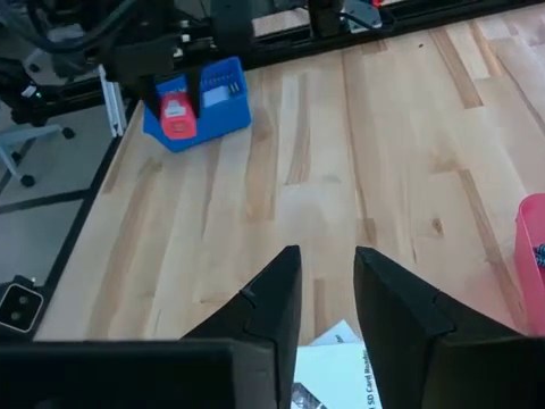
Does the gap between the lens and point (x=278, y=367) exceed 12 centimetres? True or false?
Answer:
False
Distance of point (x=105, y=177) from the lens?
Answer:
57.3 centimetres
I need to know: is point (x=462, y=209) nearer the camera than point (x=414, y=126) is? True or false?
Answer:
True
